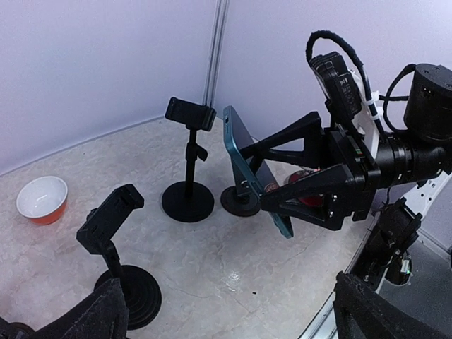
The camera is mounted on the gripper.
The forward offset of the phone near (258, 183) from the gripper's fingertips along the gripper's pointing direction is 117 millimeters.
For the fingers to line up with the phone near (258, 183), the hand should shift 25 millimeters right.
